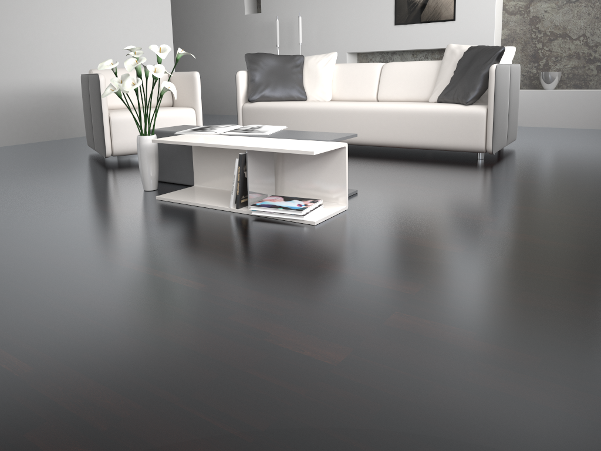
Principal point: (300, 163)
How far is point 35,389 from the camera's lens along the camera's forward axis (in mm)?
1072

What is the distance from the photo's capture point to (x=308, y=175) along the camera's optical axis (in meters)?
2.49

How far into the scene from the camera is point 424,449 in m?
0.88

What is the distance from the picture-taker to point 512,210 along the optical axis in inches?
91.8

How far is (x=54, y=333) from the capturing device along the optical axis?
1304 millimetres

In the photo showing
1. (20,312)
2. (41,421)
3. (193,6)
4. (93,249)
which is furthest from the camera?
(193,6)

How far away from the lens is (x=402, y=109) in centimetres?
381

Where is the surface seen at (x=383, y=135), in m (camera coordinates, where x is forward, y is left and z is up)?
(3.92, -0.63, 0.21)

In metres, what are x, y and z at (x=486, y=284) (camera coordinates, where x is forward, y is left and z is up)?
(1.54, -0.56, -0.36)

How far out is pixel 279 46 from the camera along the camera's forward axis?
7068 mm

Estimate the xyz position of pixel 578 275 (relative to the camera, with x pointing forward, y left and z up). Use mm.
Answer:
(1591, -855, -345)

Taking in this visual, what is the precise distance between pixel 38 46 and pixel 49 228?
11.8 ft

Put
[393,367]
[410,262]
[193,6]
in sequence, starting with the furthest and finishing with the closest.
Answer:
[193,6] → [410,262] → [393,367]

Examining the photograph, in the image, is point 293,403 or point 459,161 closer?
point 293,403

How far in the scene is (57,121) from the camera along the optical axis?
5.37 meters

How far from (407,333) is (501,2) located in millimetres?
5378

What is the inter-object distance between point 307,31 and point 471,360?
6.27m

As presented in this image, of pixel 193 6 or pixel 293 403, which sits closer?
pixel 293 403

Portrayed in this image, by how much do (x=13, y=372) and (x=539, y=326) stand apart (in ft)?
4.05

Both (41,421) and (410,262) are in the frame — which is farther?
(410,262)

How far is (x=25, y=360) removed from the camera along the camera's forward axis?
1.18m

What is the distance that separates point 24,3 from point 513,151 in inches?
183

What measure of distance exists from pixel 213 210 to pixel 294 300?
3.54ft
